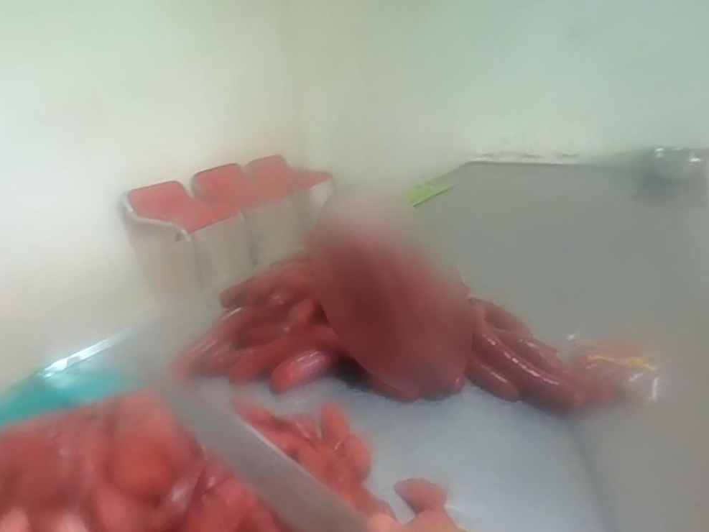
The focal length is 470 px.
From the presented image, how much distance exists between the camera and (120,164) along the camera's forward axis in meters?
2.448

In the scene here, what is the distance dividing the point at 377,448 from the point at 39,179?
2.259 m

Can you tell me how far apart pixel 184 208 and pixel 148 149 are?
35.5 cm

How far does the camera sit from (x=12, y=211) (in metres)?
2.212

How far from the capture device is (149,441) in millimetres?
477

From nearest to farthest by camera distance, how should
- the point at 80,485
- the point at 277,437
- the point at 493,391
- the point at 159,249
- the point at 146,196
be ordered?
1. the point at 80,485
2. the point at 277,437
3. the point at 493,391
4. the point at 159,249
5. the point at 146,196

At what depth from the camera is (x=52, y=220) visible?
2.337 meters

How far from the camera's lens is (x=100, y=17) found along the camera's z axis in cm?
219.4

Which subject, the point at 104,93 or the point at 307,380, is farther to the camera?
the point at 104,93

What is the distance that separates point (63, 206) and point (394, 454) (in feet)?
7.453

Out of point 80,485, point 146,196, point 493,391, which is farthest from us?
point 146,196

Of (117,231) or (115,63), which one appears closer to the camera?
(115,63)

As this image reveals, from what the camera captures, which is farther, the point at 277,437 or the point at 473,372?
the point at 473,372

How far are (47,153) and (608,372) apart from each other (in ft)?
8.195

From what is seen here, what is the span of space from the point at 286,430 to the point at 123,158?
223.8cm

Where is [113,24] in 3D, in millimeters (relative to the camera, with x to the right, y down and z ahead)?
(-1156, -1157, 2234)

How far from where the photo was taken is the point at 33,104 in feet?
7.150

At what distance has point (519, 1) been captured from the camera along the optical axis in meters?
1.377

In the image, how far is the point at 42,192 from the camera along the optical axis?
7.432 feet

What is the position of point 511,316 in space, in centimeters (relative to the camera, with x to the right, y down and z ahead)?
(30.8, 10.0, 91.7)

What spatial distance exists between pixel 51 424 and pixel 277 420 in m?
0.296

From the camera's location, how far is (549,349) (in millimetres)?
784

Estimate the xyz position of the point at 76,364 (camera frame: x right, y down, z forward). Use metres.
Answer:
(-0.534, 0.189, 0.896)
